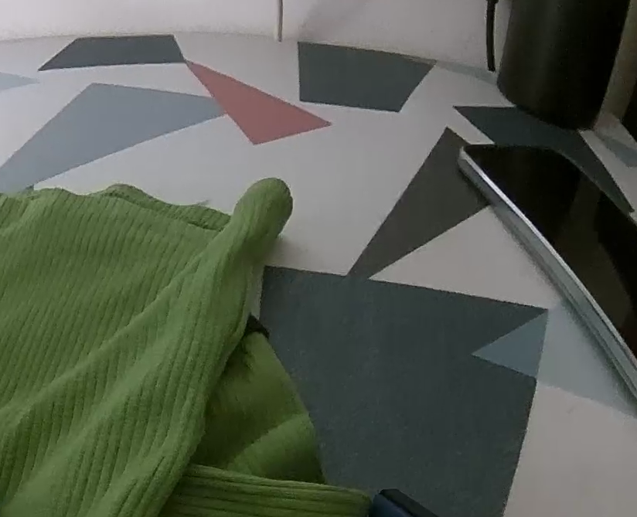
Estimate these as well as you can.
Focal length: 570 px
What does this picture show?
A green ribbed cloth lies on a surface patterned with geometric shapes, with a dark-screened device and a black cylindrical object to the right.
I need to know if the surface at (84, 178) is closer than 10 centimetres to the camera. Reply YES or NO.
NO
Let me know the depth of the table seen at (403, 358).
19.7 centimetres
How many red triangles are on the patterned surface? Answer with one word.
One
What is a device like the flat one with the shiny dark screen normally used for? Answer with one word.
Communication
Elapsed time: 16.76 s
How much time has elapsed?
The elapsed time is 16.76 s.
How far does the phone seen at (604, 266) lie from the point of view of this shot?
23.5 centimetres
